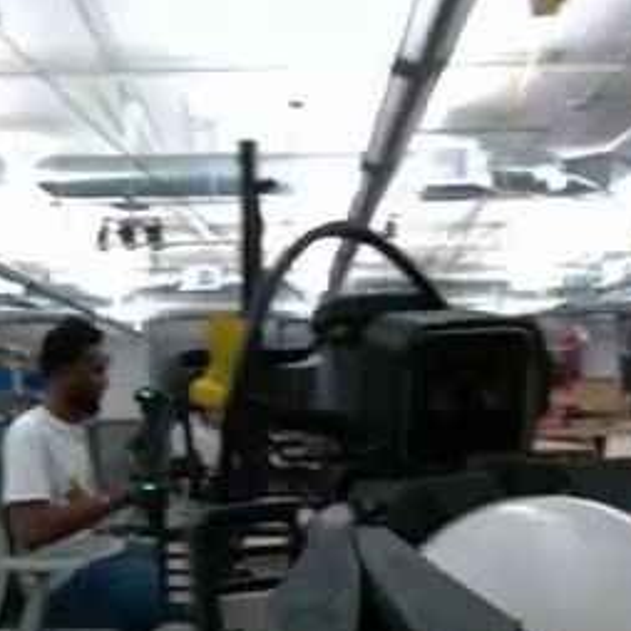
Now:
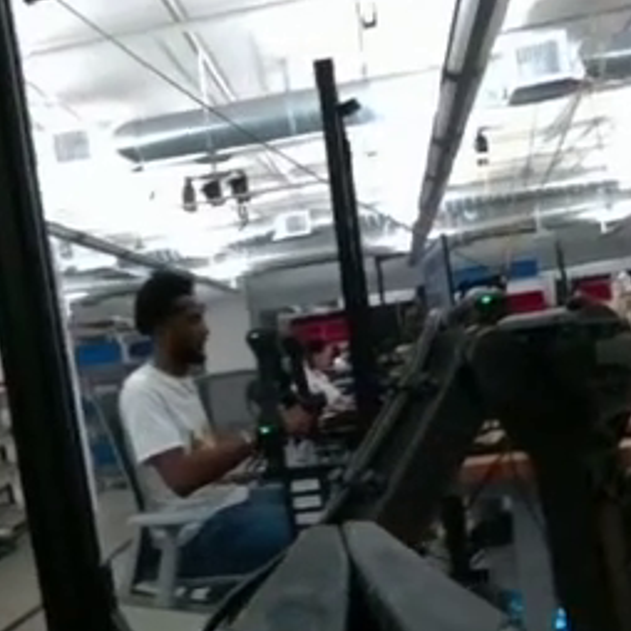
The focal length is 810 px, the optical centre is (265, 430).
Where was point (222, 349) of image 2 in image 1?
[118, 398]
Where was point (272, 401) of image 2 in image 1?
[156, 460]
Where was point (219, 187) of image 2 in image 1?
[134, 233]
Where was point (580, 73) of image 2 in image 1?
[486, 181]
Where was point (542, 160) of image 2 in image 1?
[445, 252]
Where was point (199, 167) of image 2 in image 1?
[116, 211]
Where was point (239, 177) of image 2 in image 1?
[155, 226]
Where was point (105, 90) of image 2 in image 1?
[31, 122]
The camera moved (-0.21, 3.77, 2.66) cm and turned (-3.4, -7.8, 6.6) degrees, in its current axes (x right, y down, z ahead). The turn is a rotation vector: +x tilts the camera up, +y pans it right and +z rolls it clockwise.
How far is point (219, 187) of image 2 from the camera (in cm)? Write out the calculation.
Same point in image 1: (134, 233)
Lens distortion: small
With the camera's turn undone = (134, 233) rotated by (3.4, 7.8, -6.6) degrees = (220, 195)
Shift in y = 195 − 187 = 8 px, too small to triangulate
Depth by eye ≈ 477.9 cm
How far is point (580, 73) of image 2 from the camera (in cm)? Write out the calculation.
Same point in image 1: (486, 181)
Lens distortion: small
With the camera's turn undone = (486, 181) rotated by (3.4, 7.8, -6.6) degrees = (580, 82)
Shift in y = 82 − 73 = 9 px, too small to triangulate
Depth by eye ≈ 428.5 cm
